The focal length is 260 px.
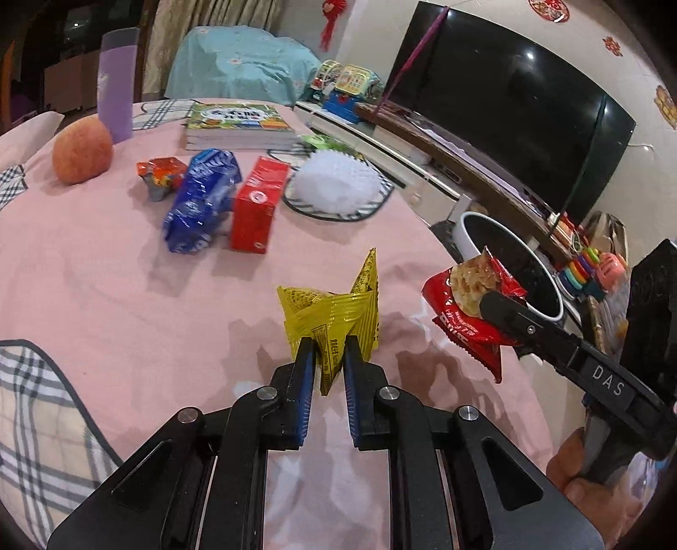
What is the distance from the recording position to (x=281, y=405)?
7.4cm

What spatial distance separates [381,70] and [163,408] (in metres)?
1.840

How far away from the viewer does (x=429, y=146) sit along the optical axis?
0.983 m

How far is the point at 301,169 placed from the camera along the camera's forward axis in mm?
234

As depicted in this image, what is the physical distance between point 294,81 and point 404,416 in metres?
1.779

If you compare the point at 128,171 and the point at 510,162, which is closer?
the point at 128,171

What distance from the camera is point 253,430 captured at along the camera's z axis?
0.060 m

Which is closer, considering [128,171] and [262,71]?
[128,171]

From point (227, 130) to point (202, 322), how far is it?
0.916 ft

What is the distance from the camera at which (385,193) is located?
328 mm

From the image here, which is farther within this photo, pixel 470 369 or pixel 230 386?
pixel 470 369

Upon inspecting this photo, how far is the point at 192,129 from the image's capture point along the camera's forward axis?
27.3cm

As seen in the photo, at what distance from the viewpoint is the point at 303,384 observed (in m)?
0.083

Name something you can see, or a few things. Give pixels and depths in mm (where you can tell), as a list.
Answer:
- lilac tumbler (116, 88)
- white spiky ball (334, 181): 230 mm
- blue snack packet (198, 203): 163 mm
- small orange wrapper (163, 171): 191 mm
- crumpled yellow wrapper (334, 317): 102 mm
- peach-coloured ball (83, 150)

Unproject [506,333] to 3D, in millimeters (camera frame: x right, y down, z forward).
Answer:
(107, 33, 125)

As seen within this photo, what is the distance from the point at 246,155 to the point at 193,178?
16.5 cm

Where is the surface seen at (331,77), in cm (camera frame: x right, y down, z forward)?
(3.2, -124.2, 126.5)

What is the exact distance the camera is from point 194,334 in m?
0.143
